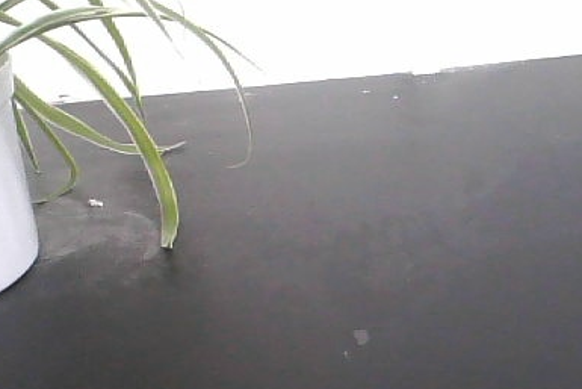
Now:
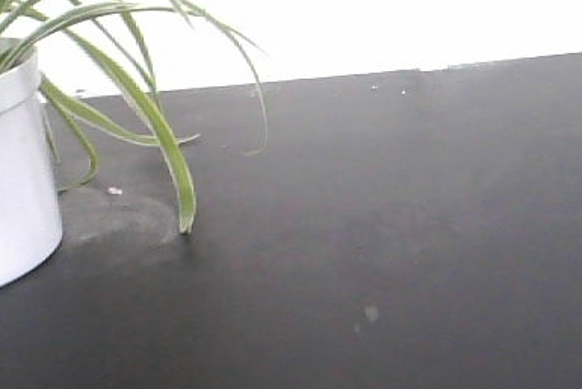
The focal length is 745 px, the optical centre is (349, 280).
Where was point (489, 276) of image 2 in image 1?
[486, 294]
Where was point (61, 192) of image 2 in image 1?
[38, 205]
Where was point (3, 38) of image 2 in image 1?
out of view
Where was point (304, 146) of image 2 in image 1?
[293, 154]
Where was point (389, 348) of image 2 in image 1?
[382, 374]
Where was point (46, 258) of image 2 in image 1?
[19, 276]
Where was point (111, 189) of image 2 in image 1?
[91, 201]
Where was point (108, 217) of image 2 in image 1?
[87, 230]
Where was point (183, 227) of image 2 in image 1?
[165, 242]
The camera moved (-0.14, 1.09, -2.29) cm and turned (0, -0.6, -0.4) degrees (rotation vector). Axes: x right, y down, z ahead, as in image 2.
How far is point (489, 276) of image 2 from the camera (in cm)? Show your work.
Same point in image 1: (486, 294)
Lens distortion: small
With the camera's turn undone = (486, 294) rotated by (0, 0.6, 0.4) degrees = (494, 295)
Shift in y = 295 - 276 = 19 px
Pixels from centre = 295 - 280 = 15 px
Depth = (focal length * move down - pixels from centre * move ahead) / shift = (745 * 1.09 - 15 * (-2.29)) / 19 = (812.05 - (-34.35)) / 19 = 846.4 / 19 = 44.5 cm
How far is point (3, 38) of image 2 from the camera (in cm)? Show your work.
Same point in image 1: out of view, so can't triangulate
Depth ~ 50.5 cm
